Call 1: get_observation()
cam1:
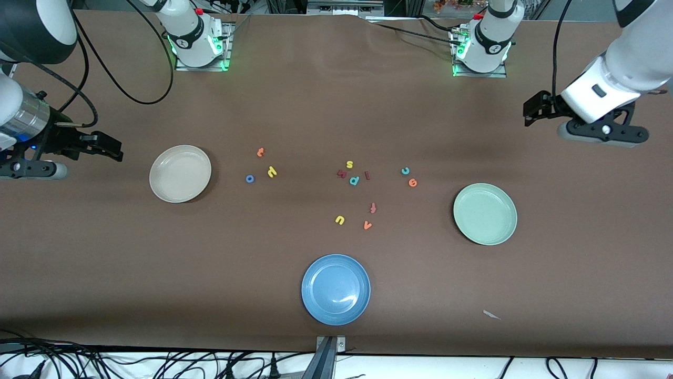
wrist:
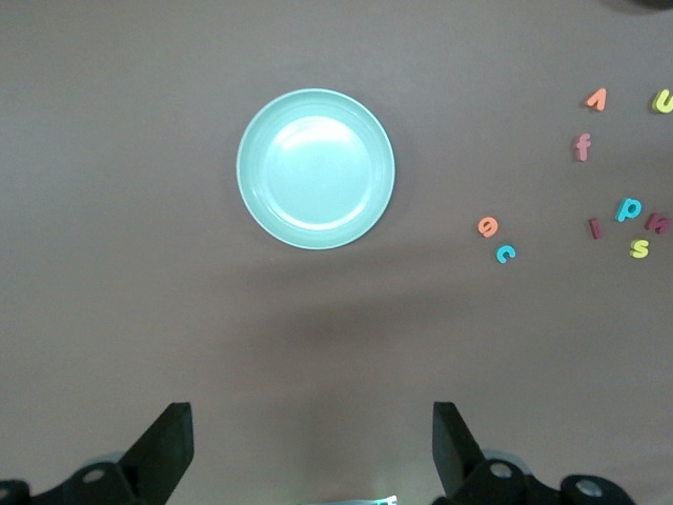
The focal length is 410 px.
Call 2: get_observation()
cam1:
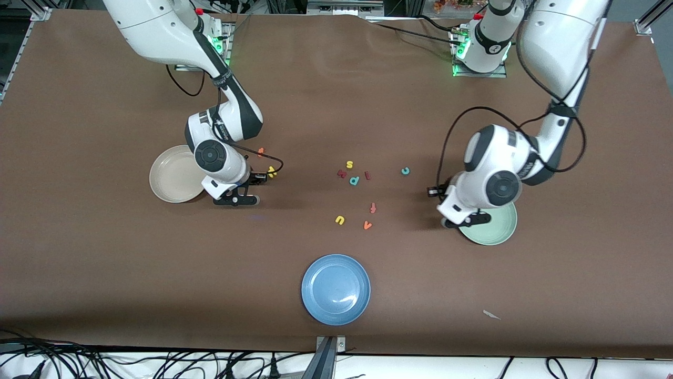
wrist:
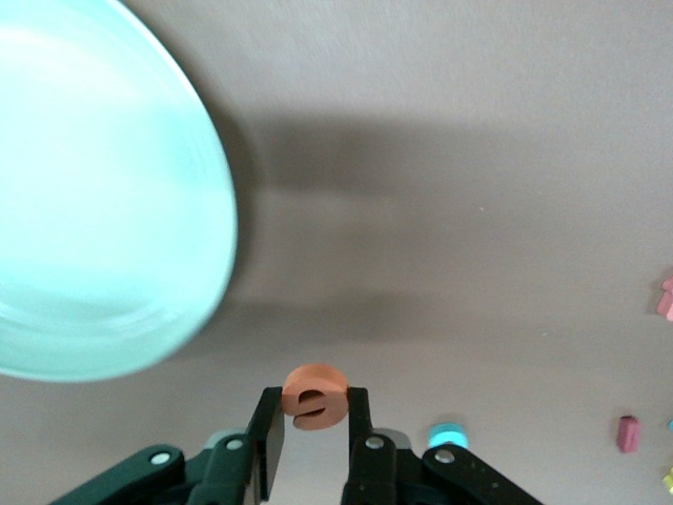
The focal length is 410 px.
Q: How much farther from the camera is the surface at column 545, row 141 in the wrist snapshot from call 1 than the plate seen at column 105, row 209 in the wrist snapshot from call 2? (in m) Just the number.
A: 0.323
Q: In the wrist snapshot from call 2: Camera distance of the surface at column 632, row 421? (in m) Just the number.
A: 0.268
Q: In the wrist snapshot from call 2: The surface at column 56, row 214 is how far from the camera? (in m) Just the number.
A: 0.198
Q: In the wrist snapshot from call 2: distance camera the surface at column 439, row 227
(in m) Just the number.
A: 0.213
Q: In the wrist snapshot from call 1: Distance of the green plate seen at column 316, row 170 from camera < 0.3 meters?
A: no
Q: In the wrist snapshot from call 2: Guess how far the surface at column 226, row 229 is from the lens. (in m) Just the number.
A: 0.187
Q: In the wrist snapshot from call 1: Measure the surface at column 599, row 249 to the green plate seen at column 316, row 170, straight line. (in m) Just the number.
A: 0.396
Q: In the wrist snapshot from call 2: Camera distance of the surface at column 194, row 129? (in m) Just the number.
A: 0.173
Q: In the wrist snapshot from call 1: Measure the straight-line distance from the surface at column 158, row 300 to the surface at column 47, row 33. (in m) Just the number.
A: 0.360
